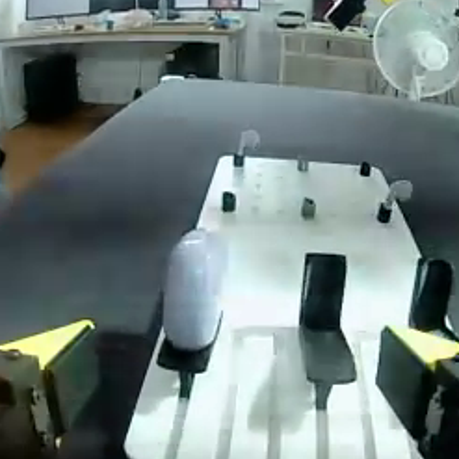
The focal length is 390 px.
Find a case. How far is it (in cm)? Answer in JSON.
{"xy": [194, 290], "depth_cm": 14.5}
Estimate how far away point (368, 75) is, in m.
2.439
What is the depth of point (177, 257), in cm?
15.1
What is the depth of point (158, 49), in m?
2.793
